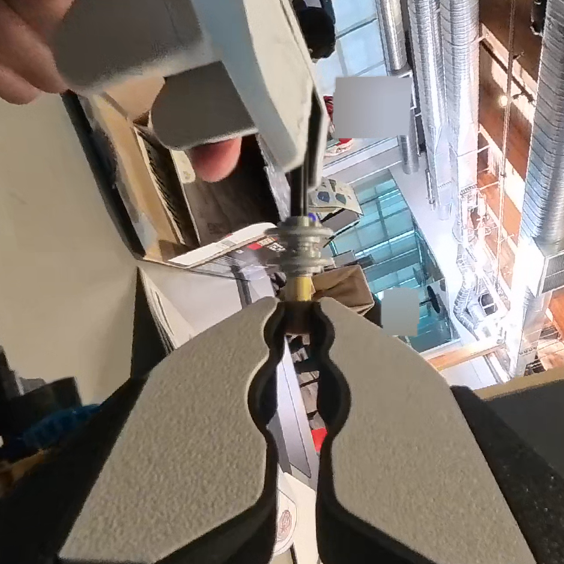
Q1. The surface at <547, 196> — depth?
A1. 3835 millimetres.

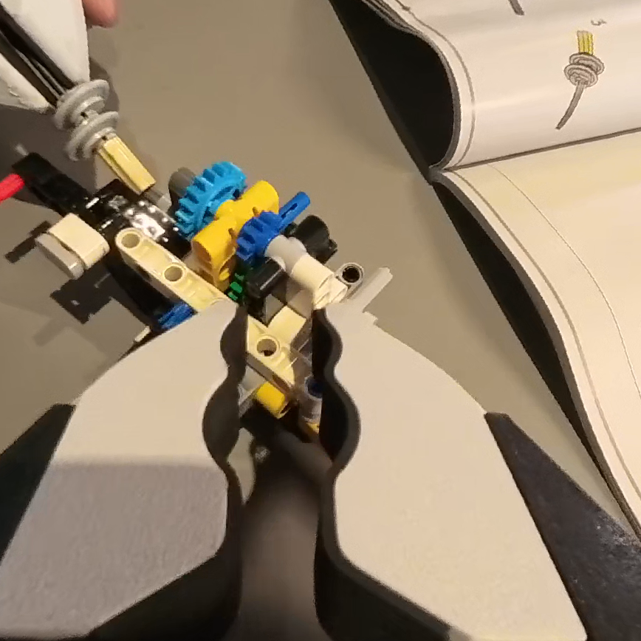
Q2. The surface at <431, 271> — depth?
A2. 212 millimetres.

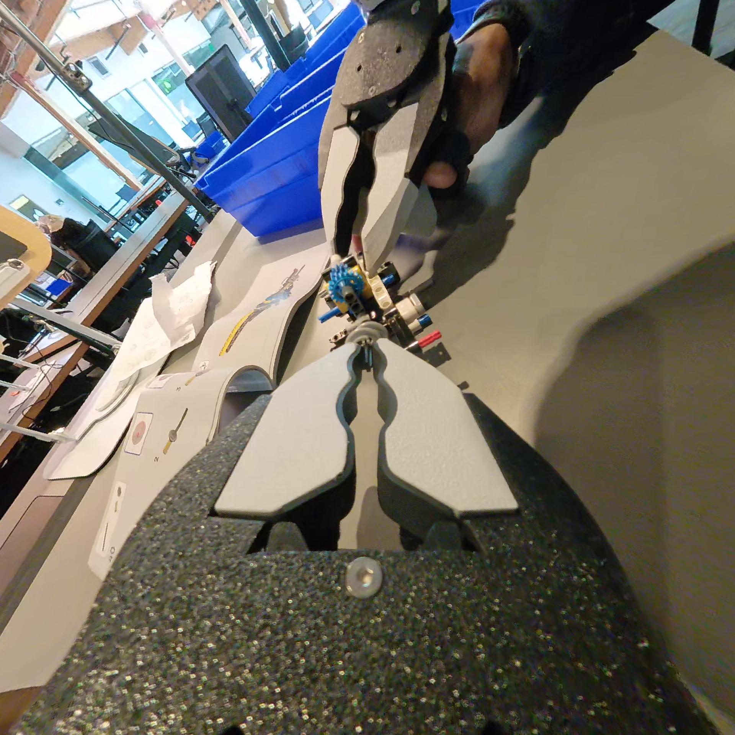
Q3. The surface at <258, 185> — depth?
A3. 391 millimetres.

